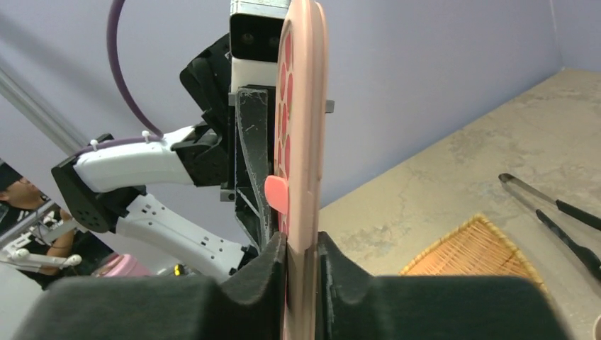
* **estimated 3D distance, the point at (449, 91) to the woven tray located at (482, 248):** 0.409 meters.
* **depth to the woven tray located at (482, 248):** 0.441 meters.
* **the point at (200, 281) to the point at (125, 178) dist:** 0.430 meters.
* **depth to the point at (125, 178):** 0.400 meters.
* **farther item, the point at (33, 112) vs the point at (76, 190):** The point at (33, 112).
